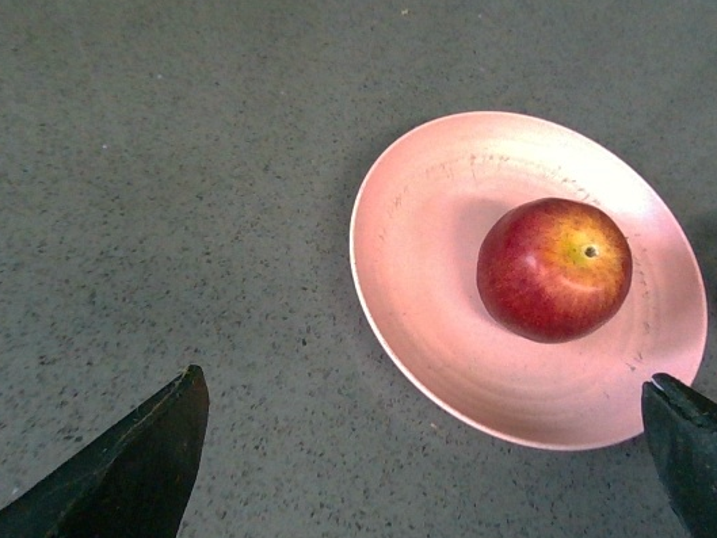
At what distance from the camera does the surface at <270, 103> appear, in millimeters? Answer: 379
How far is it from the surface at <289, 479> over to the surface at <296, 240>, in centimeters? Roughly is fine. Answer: 14
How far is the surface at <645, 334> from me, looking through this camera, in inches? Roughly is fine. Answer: 13
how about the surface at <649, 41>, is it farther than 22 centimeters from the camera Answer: yes
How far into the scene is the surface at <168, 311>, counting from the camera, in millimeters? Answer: 294
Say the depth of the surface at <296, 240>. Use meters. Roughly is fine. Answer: 0.33
